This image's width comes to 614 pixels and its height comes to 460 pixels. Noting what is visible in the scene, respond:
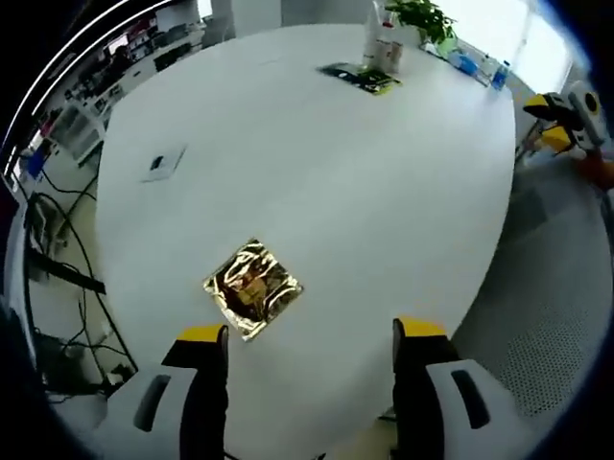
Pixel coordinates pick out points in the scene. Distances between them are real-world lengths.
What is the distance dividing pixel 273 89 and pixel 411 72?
14.71 inches

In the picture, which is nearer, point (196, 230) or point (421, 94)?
point (196, 230)

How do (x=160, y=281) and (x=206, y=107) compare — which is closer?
(x=160, y=281)

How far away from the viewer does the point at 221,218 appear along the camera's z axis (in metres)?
0.180

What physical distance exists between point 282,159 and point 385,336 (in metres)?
0.197

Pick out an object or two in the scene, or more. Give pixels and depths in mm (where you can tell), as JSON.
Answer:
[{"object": "small flat grey plate", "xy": [165, 162], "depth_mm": 217}, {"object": "crumpled gold foil packet", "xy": [252, 288], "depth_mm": 153}, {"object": "green plant", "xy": [423, 14]}, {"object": "white table", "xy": [317, 172], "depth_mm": 201}]

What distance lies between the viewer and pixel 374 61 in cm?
31.1

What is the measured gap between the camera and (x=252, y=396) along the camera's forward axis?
0.379 ft

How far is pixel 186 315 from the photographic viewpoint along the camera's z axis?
0.464ft

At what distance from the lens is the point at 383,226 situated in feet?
0.576

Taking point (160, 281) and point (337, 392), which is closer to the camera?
point (337, 392)

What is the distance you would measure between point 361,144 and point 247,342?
233 millimetres

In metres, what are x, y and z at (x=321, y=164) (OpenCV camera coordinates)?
(0.012, -0.069, 0.206)

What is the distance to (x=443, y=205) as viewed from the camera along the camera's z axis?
7.31 inches

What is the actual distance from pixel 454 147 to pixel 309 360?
0.324 meters

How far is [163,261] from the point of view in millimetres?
161

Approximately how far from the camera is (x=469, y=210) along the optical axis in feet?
0.602

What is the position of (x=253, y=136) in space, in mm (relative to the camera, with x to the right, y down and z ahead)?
(-70, -116, 227)
